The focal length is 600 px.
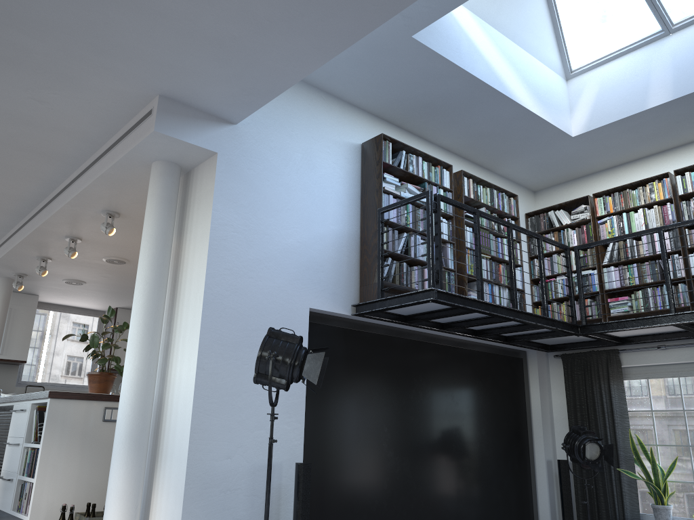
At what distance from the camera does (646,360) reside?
20.9 feet

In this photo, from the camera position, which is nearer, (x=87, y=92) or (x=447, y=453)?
(x=87, y=92)

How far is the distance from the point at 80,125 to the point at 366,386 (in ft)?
10.9

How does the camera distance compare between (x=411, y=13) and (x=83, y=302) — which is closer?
(x=411, y=13)

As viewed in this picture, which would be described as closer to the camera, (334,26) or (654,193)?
(334,26)

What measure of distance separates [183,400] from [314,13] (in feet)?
9.08

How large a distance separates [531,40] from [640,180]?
1.96 meters

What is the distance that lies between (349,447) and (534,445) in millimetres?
2811

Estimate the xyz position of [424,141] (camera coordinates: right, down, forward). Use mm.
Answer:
(852, -1034, 6592)

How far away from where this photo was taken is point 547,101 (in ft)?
20.5

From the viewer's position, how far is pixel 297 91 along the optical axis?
5500 mm

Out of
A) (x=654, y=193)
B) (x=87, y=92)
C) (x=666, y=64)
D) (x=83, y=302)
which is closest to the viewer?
(x=87, y=92)

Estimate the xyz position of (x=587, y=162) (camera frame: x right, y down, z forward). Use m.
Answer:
(2.82, -0.87, 7.04)

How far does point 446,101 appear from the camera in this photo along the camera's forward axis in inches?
230

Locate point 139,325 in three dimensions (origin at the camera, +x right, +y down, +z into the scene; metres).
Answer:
(-1.55, 0.67, 4.49)

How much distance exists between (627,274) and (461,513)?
3048mm

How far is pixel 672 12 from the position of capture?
228 inches

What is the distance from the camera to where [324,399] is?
5.05 meters

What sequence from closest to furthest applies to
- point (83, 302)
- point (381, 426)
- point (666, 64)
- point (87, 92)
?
point (87, 92) < point (381, 426) < point (666, 64) < point (83, 302)

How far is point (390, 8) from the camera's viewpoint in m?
3.57

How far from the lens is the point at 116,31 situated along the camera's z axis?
3.83 metres

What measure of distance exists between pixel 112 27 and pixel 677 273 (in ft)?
18.4

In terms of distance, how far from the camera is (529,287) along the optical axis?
7.32 m
